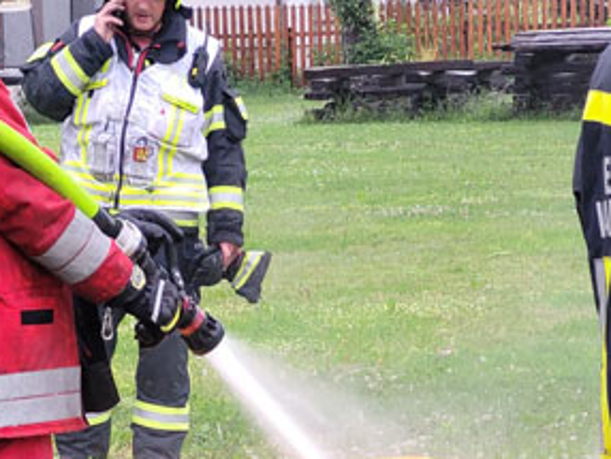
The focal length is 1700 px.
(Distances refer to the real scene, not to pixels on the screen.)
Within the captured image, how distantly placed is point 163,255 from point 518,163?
12458 millimetres

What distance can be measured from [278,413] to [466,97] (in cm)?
1844

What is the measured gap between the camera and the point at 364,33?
111 ft

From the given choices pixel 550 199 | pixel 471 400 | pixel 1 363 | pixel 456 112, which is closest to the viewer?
pixel 1 363

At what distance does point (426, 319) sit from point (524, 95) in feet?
46.0

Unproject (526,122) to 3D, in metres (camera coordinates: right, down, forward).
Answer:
(3.04, -1.46, 23.80)

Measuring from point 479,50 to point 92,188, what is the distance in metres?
28.4

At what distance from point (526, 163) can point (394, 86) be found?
742cm

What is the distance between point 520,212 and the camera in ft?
50.1

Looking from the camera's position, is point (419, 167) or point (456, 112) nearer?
point (419, 167)

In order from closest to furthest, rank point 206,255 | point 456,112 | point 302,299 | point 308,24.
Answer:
point 206,255 → point 302,299 → point 456,112 → point 308,24

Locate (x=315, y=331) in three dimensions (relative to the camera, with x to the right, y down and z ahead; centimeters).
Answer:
(6, 64, 1055)

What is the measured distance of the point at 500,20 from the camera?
3491cm

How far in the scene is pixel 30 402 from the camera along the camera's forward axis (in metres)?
4.25

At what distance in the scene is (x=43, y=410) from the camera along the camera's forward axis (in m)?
4.28

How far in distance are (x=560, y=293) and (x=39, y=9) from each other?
24539 mm

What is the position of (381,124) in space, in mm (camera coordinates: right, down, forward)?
(1094, -1510, 24931)

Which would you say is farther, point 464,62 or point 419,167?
point 464,62

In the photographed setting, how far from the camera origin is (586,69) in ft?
78.6

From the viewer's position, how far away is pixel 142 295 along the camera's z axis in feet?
14.9

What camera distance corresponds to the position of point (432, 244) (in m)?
13.8

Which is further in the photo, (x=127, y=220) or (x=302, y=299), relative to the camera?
(x=302, y=299)

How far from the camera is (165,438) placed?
7403mm
